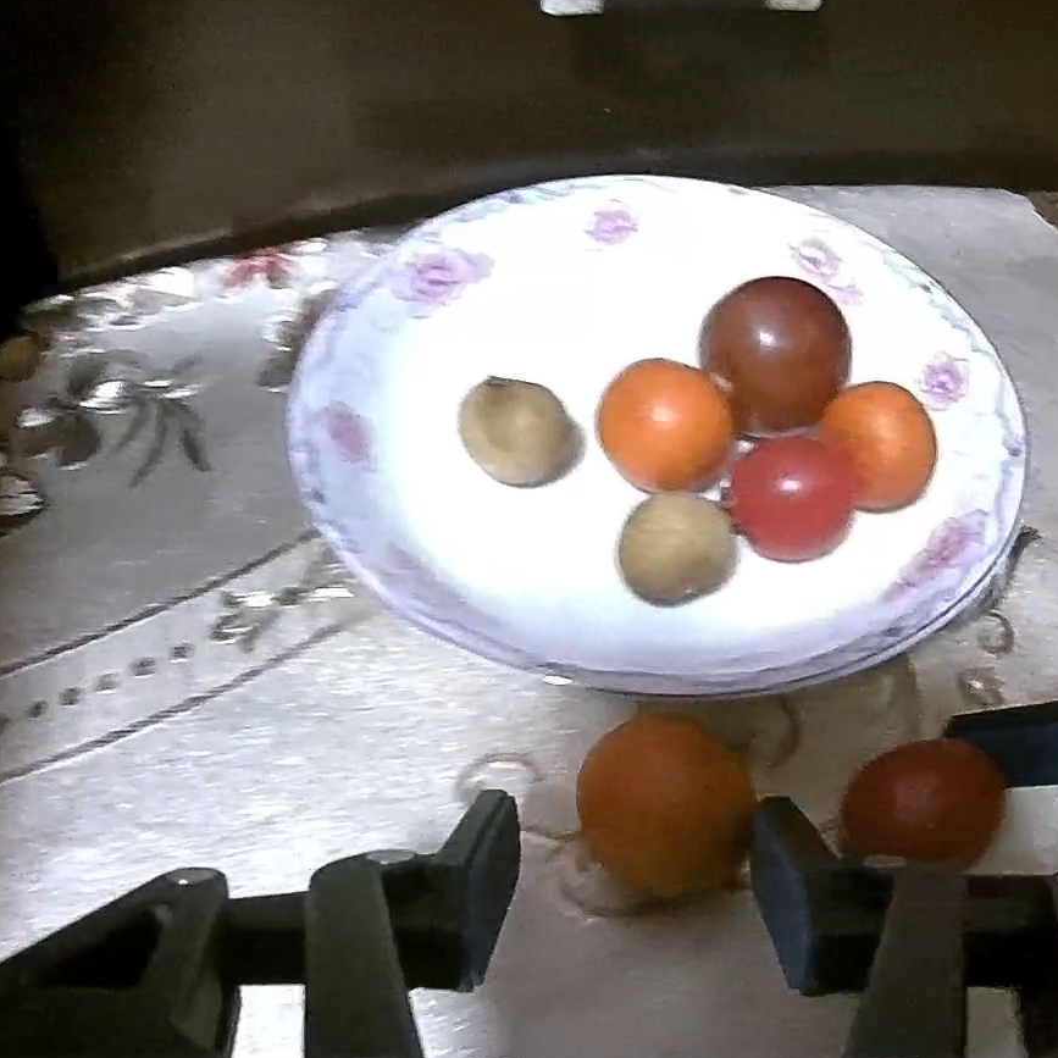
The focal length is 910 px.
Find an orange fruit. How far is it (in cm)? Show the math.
Pixel: (664, 814)
Edges: (666, 714), (666, 902)
Apparent size = 902 - 714 = 188 px
Actual size ≈ 3.3 cm
Depth = focal length * actual size / apparent size = 910 * 3.3 / 188 = 16.0 cm
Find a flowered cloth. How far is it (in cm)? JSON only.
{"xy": [137, 685], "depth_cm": 19.7}
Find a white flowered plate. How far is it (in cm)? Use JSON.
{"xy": [502, 590], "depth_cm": 20.4}
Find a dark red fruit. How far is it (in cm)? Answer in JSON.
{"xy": [923, 799], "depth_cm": 15.6}
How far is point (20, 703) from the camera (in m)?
0.190
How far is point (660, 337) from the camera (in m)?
0.259
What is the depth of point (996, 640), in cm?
21.5
